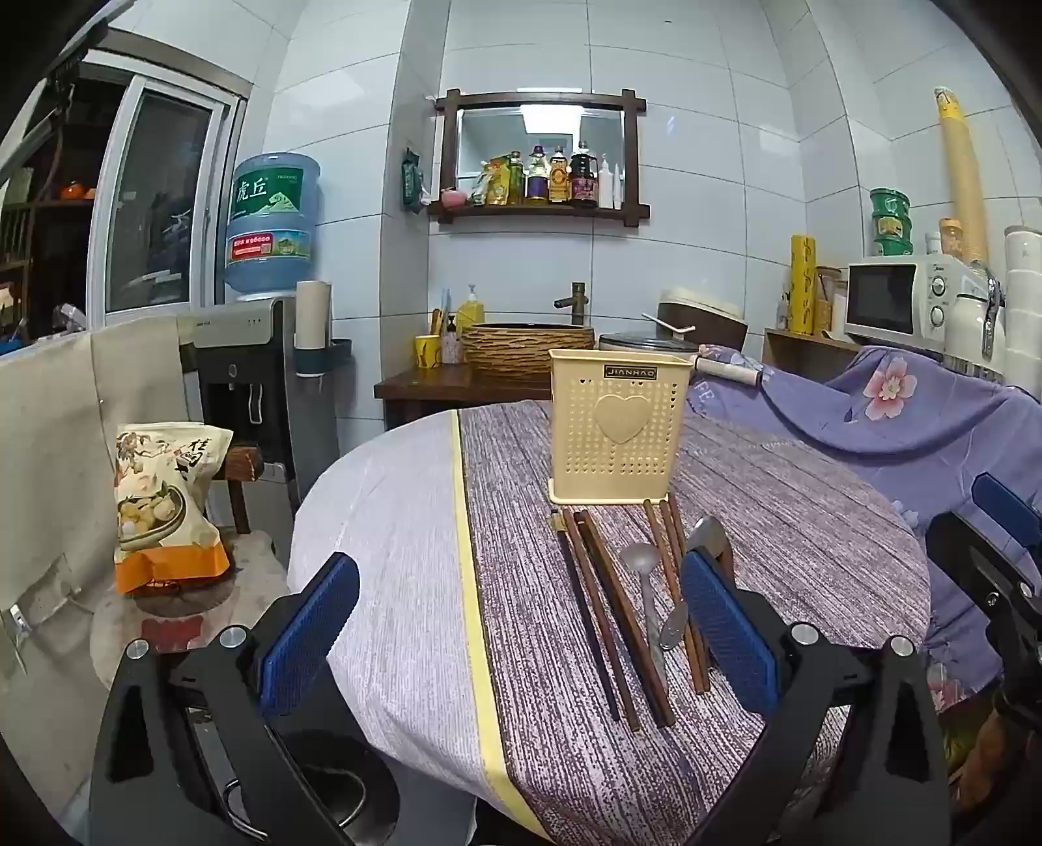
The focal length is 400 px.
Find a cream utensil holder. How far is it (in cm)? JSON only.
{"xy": [619, 433], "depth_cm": 39.3}
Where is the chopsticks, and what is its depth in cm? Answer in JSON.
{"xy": [602, 621], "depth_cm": 25.1}
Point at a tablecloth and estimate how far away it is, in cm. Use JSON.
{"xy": [391, 554], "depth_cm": 32.3}
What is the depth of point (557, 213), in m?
1.21
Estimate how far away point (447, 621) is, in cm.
25.1
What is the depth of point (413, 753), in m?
0.16
